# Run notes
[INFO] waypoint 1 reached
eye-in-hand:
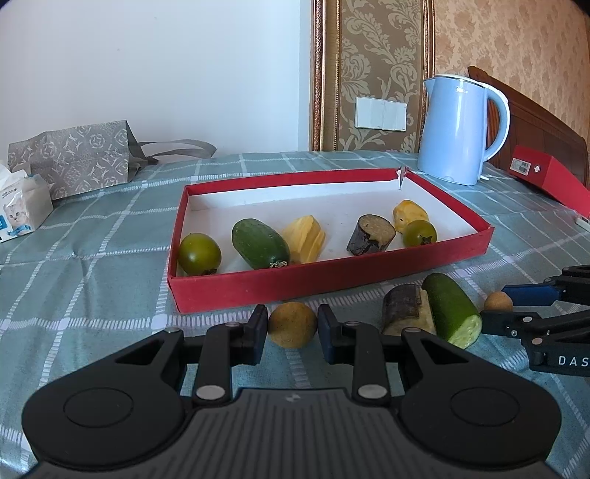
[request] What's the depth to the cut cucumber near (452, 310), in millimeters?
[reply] 154 millimeters, roughly.
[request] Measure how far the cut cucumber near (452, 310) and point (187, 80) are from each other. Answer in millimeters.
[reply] They're about 767 millimeters apart.
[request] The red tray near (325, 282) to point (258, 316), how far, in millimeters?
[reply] About 83 millimeters, straight-line.
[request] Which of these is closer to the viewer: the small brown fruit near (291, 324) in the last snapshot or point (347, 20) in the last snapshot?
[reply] The small brown fruit near (291, 324) in the last snapshot is nearer.
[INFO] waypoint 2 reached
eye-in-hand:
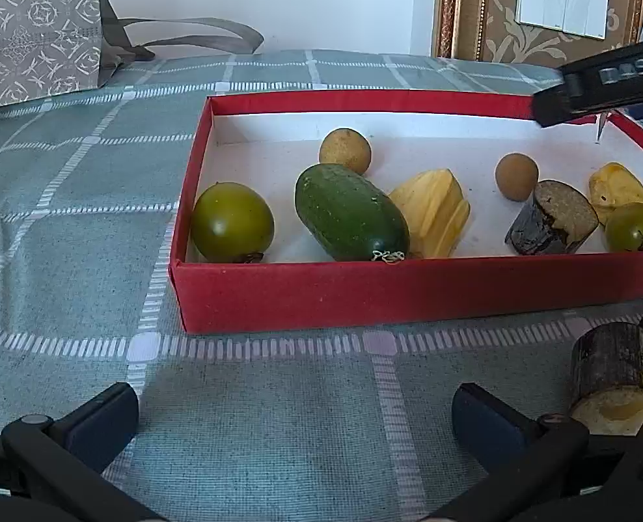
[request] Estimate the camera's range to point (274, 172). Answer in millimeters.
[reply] About 282 millimeters.
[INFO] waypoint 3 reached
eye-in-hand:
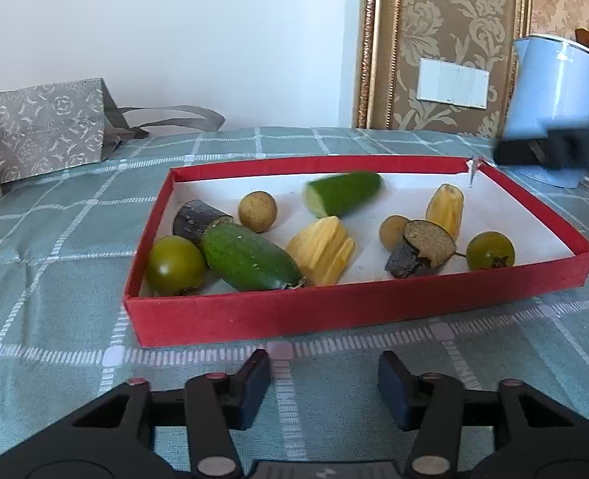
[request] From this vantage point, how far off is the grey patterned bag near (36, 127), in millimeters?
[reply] 395 millimeters, roughly.
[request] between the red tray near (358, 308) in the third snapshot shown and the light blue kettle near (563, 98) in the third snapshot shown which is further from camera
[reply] It would be the light blue kettle.
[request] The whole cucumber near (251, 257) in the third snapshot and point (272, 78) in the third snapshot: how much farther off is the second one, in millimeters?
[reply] About 528 millimeters further away.
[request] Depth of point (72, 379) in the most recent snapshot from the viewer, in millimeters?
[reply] It's roughly 152 millimeters from the lens.
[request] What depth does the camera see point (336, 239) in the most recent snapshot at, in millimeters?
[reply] Somewhere near 217 millimeters.
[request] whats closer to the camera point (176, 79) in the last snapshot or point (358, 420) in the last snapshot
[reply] Point (358, 420) in the last snapshot is closer.
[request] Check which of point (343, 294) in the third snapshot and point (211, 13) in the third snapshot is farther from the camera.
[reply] Point (211, 13) in the third snapshot is further.
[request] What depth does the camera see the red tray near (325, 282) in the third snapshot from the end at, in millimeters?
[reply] Looks like 197 millimeters.
